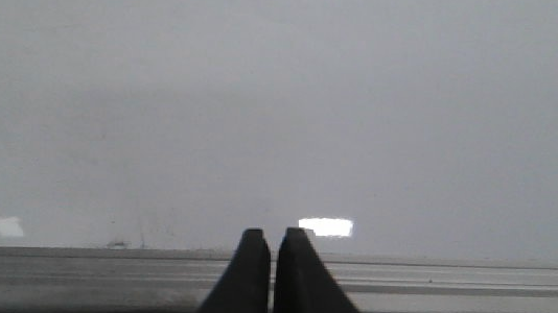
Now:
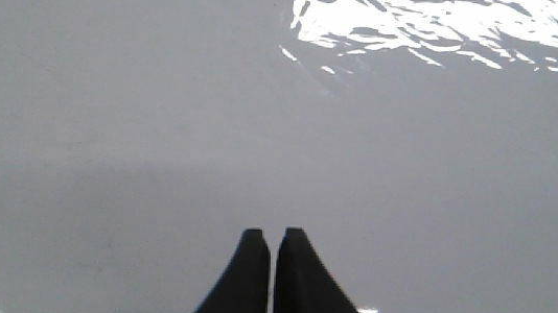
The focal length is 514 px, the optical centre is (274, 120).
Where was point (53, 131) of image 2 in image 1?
[39, 17]
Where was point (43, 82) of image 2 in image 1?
out of view
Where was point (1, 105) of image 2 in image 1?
out of view
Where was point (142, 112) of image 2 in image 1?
out of view
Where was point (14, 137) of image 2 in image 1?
out of view
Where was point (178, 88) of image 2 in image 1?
out of view
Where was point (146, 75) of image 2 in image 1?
out of view
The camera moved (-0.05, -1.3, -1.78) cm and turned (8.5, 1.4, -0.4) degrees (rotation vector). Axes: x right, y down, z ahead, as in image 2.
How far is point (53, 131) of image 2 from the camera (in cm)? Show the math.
In image 1: (39, 17)
Lens distortion: small
With the camera's turn undone = (39, 17) rotated by (-8.5, -1.4, 0.4) degrees = (29, 92)
Parallax in y = 92 - 131 = -39 px
Pixels from centre = 92 - 120 = -28 px
Depth = (focal length * move down - pixels from centre * move ahead) / parallax = (514 * (-1.3) - (-28) * (-1.78)) / (-39) = (-668.2 - 49.84) / (-39) = -718.04 / (-39) = 18.4 cm
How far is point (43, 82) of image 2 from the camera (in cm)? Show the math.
In image 1: out of view, so can't triangulate
Estimated depth ≈ 19.0 cm
